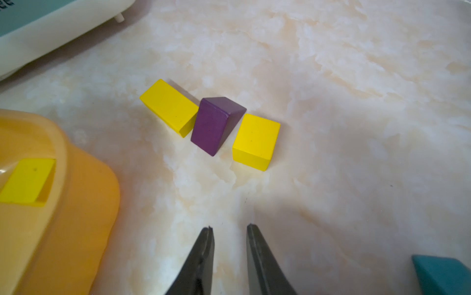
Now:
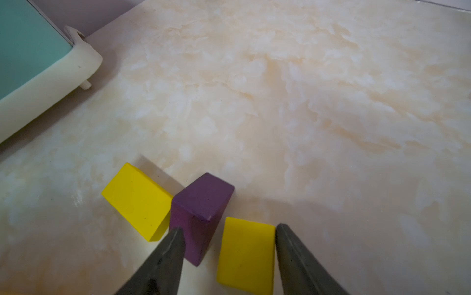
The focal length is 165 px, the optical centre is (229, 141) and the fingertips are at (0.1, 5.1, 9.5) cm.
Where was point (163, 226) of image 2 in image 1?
[190, 124]
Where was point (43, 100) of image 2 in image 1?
[85, 22]
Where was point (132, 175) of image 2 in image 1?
[165, 87]
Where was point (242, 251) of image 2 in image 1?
[253, 134]
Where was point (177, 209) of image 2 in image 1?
[205, 106]
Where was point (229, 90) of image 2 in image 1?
[249, 39]
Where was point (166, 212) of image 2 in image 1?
[193, 114]
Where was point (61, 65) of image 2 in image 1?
out of view
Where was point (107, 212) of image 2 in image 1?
[141, 116]
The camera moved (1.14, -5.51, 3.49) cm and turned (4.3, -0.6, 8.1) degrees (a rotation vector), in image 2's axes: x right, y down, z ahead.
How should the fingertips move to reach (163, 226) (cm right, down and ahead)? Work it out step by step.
In image 1: (190, 124)
Lens distortion: small, but non-square pixels can throw off triangulation
Depth ≈ 12.2 cm
Right of the camera ≈ -4.8 cm
Down from the camera ≈ 5.8 cm
From the fingertips = (right, down, depth) - fingertips = (-4.8, 5.8, 12.2) - (0.1, 5.1, 9.5) = (-4.9, 0.7, 2.7) cm
Would closing now pinch that exact spot? no
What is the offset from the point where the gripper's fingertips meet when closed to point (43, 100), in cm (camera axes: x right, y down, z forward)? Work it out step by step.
In image 1: (85, 22)
Lens distortion: small, but non-square pixels can throw off triangulation
Depth ≈ 18.2 cm
Right of the camera ≈ -20.5 cm
Down from the camera ≈ -4.2 cm
From the fingertips = (right, down, depth) - fingertips = (-20.5, -4.2, 18.2) - (0.1, 5.1, 9.5) = (-20.6, -9.3, 8.7) cm
Would closing now pinch that exact spot? no
